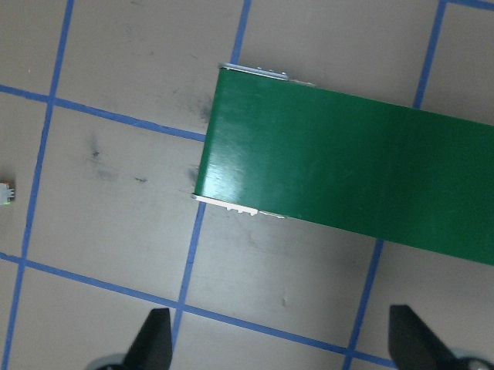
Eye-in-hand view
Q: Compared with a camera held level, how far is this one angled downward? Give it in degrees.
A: 83 deg
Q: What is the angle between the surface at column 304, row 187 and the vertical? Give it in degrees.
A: 89 deg
